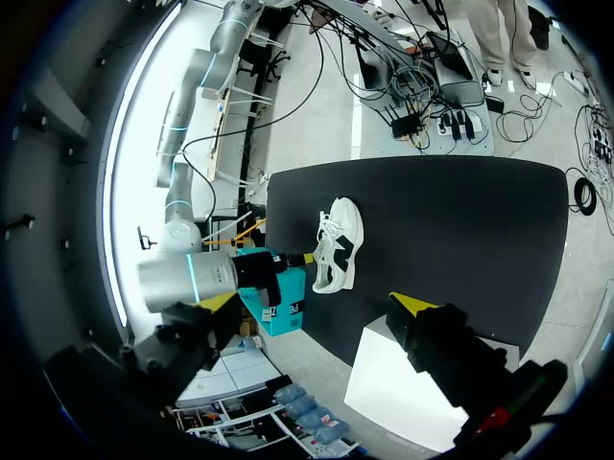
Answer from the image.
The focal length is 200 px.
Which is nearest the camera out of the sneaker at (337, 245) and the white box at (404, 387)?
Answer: the white box
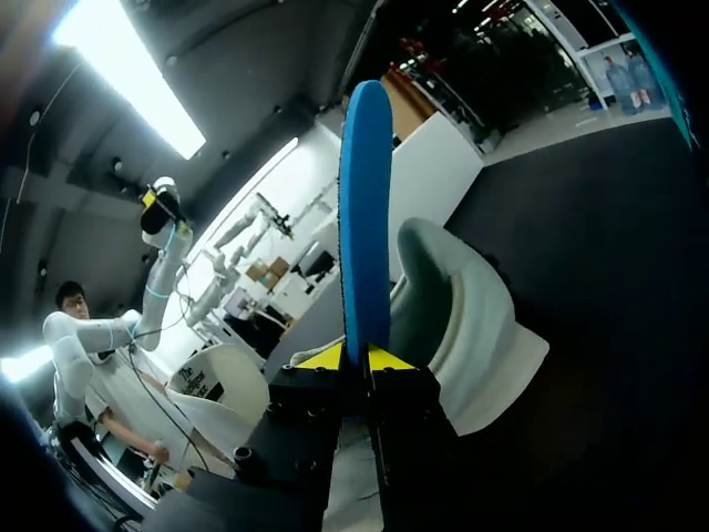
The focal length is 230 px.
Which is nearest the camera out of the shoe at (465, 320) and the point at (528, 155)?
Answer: the shoe at (465, 320)
